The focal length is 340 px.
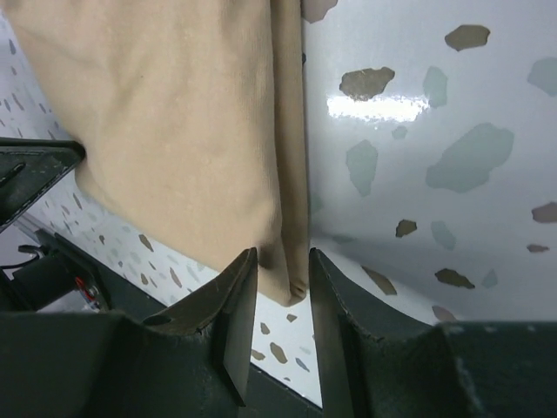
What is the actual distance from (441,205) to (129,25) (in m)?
0.156

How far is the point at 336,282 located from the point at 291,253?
0.062 metres

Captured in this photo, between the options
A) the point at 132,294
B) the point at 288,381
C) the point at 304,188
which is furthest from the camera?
the point at 132,294

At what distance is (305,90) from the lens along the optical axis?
0.125 m

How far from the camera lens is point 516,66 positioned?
0.085m

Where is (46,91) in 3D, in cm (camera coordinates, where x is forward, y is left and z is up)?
(24.4, 17.2, 8.8)

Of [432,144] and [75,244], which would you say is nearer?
[432,144]

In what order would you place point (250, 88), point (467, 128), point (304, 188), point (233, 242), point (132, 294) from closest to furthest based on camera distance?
point (467, 128), point (250, 88), point (304, 188), point (233, 242), point (132, 294)

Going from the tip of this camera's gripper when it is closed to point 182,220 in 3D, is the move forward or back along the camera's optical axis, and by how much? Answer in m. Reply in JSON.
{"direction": "forward", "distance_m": 0.052}

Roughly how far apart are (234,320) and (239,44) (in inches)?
3.62

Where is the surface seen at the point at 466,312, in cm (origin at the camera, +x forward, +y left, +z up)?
(12.7, -6.8, -3.7)

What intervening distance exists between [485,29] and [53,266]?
53.7cm

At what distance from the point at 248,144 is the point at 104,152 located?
0.135 meters

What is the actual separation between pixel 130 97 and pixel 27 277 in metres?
0.388

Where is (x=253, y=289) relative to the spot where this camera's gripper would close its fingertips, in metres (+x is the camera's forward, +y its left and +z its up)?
(-0.020, 0.011, -0.010)

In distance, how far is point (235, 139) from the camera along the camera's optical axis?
14.0cm

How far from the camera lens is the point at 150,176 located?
203 millimetres

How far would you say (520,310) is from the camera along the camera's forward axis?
114mm

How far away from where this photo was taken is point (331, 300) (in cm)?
8.9

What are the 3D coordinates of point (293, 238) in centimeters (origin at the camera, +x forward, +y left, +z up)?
(15.9, -0.4, -1.1)

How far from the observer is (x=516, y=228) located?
0.335 feet

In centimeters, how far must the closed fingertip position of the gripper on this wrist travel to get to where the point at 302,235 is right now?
1.5

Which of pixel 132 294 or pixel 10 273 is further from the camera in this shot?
pixel 10 273

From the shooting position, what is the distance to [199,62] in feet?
0.443

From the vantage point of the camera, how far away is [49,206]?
1.485 feet

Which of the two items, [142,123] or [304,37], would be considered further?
[142,123]

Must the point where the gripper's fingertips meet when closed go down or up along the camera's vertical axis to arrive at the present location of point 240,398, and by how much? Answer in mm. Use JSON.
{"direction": "down", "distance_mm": 35}
